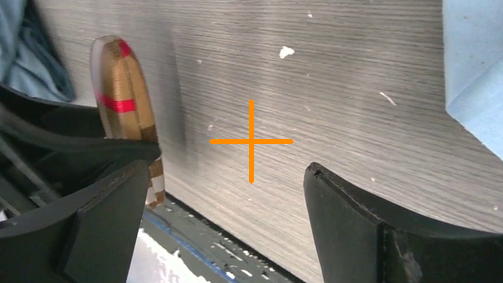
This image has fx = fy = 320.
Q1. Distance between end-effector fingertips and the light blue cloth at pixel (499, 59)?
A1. About 0.119 m

